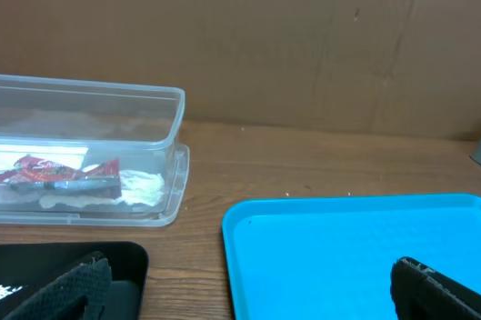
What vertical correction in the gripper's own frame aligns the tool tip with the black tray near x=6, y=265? Down by 11.1 centimeters.
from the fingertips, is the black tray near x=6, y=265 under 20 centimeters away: No.
